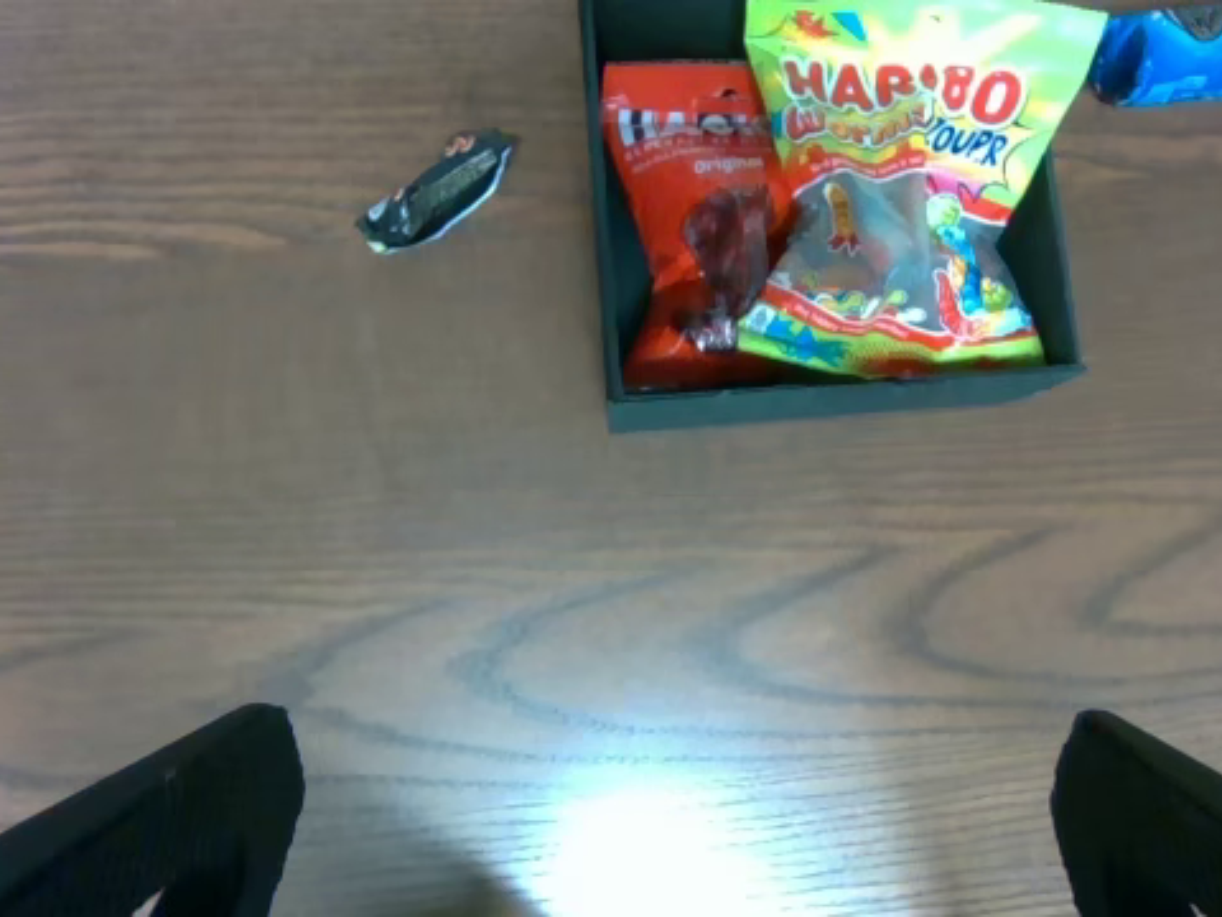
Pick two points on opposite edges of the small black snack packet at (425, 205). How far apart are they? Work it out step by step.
Physical size ≈ 8.5 cm
Endpoints: (374, 251), (507, 135)
Apparent size = √((507 - 374)² + (251 - 135)²) = 176 px
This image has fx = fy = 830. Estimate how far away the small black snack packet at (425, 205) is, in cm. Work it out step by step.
Depth = focal length · physical size / apparent size = 830 · 8.5 / 176 = 40.1 cm
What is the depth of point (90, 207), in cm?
40.3
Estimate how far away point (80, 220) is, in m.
0.402
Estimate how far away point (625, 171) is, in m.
0.366
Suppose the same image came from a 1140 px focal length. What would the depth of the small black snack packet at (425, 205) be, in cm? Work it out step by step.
Depth = focal length · physical size / apparent size = 1140 · 8.5 / 176 = 55.1 cm
